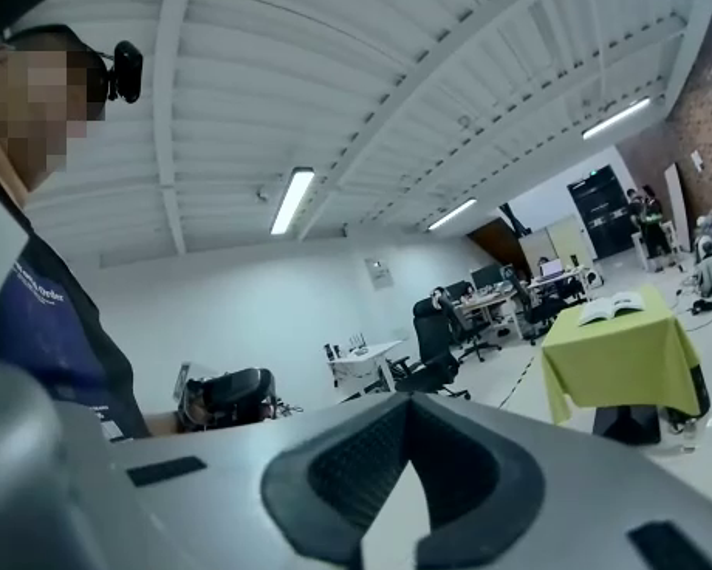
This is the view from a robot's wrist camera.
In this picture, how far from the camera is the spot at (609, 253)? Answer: 5.32 metres
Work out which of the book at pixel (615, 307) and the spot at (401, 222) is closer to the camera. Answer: the book at pixel (615, 307)
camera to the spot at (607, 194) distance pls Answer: 4.94 metres
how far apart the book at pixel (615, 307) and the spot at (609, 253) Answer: 9.11 metres
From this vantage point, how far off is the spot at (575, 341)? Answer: 0.72 metres
